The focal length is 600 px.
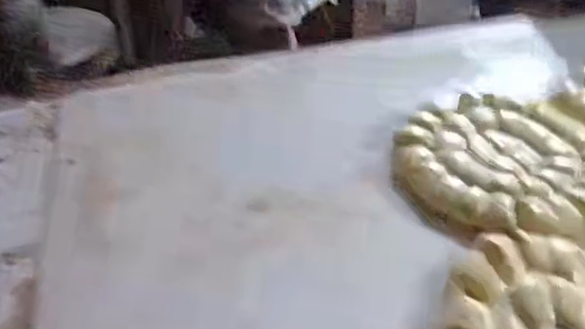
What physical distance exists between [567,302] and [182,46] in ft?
4.69

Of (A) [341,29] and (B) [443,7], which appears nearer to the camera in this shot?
(A) [341,29]

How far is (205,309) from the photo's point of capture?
593 mm

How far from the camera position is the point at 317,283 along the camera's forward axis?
0.65 meters

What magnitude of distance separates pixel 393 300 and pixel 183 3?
53.47 inches

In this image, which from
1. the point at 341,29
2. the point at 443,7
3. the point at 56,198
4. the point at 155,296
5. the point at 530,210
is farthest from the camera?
the point at 443,7

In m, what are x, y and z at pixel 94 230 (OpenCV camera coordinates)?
(-0.272, 0.090, 0.812)

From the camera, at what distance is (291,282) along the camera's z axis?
25.10 inches

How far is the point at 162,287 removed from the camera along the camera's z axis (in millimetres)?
582

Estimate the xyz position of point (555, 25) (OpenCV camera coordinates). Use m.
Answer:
(0.646, -0.342, 1.535)

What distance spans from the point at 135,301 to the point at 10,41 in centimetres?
64.7

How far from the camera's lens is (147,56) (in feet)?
5.81

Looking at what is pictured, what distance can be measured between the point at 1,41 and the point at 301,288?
2.291 feet

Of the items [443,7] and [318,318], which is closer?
[318,318]

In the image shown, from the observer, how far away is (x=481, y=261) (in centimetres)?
66.8

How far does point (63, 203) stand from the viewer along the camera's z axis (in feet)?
2.73

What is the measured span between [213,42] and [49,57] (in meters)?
0.85

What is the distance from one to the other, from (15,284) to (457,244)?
503 mm

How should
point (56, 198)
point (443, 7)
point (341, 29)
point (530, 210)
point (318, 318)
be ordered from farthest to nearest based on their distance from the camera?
1. point (443, 7)
2. point (341, 29)
3. point (56, 198)
4. point (530, 210)
5. point (318, 318)

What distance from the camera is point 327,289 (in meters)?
0.65

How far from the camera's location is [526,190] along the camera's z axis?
2.487 feet

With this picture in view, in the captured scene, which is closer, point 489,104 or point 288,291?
point 288,291

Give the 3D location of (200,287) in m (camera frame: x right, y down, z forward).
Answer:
(-0.093, 0.123, 0.597)
